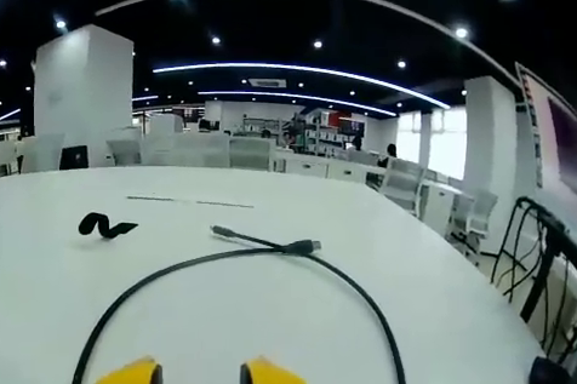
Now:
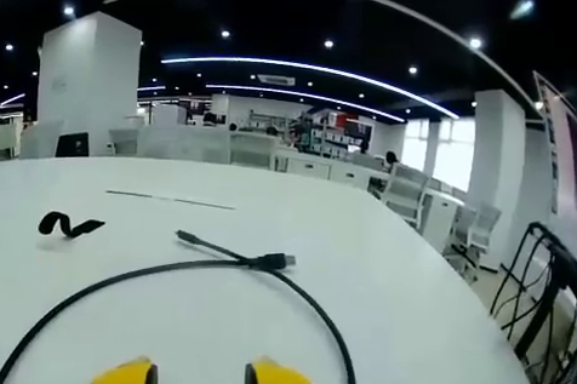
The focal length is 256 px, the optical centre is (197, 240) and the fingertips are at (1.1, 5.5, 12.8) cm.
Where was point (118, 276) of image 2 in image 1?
[165, 269]
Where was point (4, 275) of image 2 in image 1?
[48, 277]
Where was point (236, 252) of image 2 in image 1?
[269, 241]
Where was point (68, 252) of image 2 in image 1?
[110, 251]
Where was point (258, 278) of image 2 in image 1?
[293, 262]
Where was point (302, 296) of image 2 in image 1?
[338, 274]
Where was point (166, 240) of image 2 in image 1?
[202, 235]
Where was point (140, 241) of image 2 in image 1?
[176, 238]
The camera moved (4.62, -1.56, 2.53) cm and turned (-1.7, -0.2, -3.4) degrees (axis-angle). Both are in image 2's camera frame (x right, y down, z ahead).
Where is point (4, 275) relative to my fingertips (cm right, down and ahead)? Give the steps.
In image 1: (48, 277)
Lens distortion: too large to triangulate
Estimated depth ≈ 21.9 cm
Right of the camera ≈ -21.1 cm
Down from the camera ≈ 3.8 cm
Offset = (right, down, depth) - fingertips = (-21.1, 3.8, 21.9) - (1.1, 5.5, 12.8) = (-22.2, -1.7, 9.1) cm
Would closing now pinch that exact spot? no
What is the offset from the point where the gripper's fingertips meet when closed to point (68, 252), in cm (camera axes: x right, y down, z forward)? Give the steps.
In image 1: (110, 251)
Lens distortion: too large to triangulate
Estimated depth ≈ 27.8 cm
Right of the camera ≈ -15.4 cm
Down from the camera ≈ 1.4 cm
Offset = (right, down, depth) - fingertips = (-15.4, 1.4, 27.8) - (1.1, 5.5, 12.8) = (-16.5, -4.1, 15.0) cm
Would closing now pinch that exact spot? no
